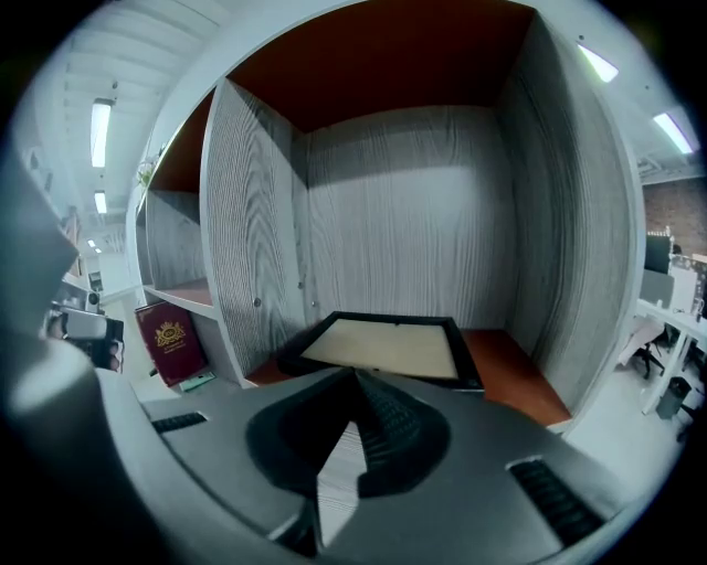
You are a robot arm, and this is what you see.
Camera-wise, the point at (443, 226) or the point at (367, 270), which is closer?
the point at (443, 226)
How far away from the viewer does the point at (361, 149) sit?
~165 millimetres
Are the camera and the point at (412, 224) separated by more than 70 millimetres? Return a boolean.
true
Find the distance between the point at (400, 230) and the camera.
~174 millimetres
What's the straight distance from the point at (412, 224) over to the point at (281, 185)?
~147 millimetres
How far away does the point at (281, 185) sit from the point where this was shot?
~156 millimetres
